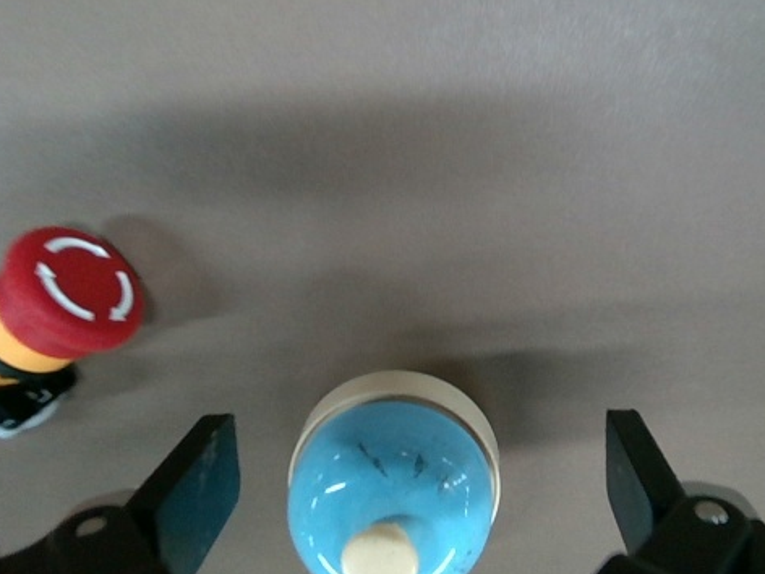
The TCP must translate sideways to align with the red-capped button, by 9.3 cm left.
